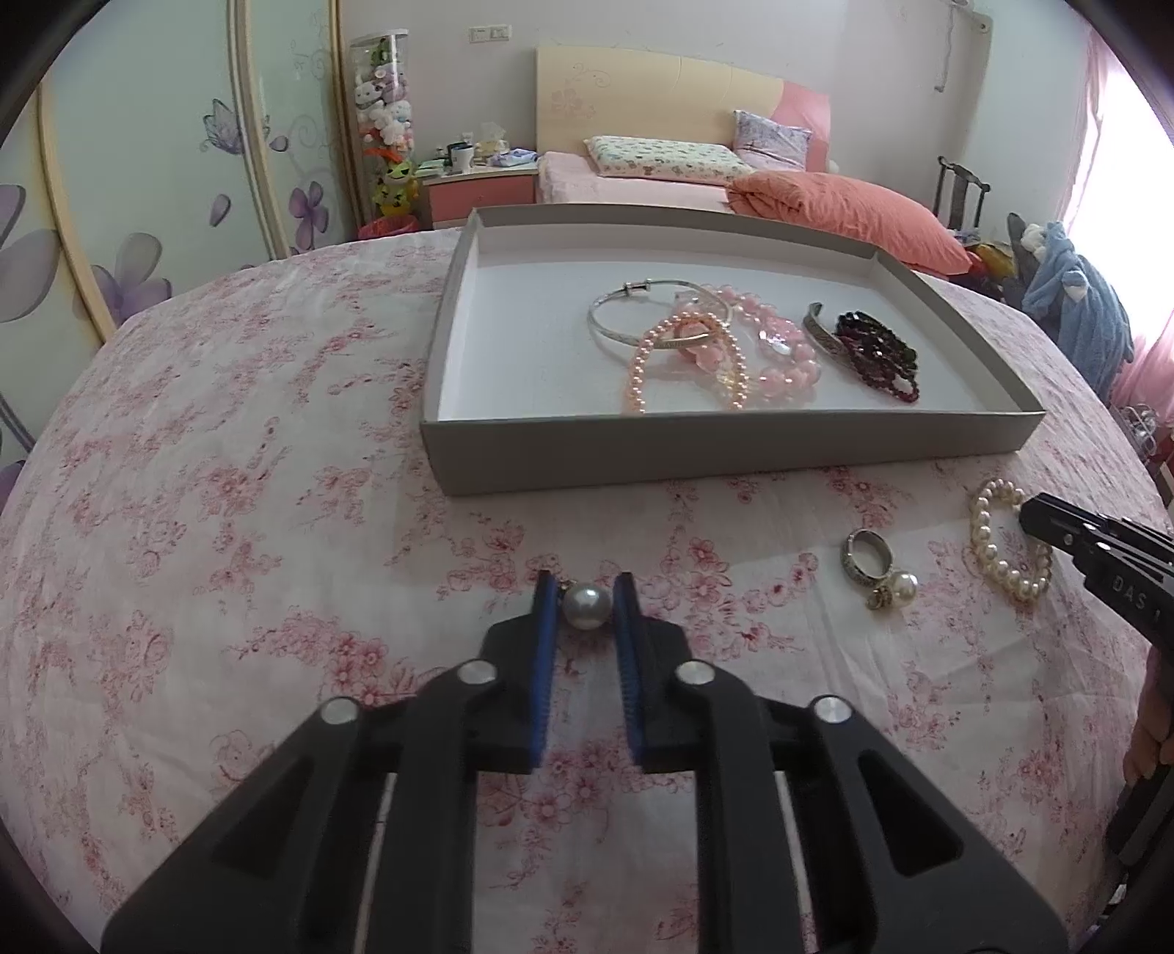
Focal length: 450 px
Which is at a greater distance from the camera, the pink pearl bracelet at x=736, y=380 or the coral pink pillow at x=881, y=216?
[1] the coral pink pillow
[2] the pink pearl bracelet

[1]

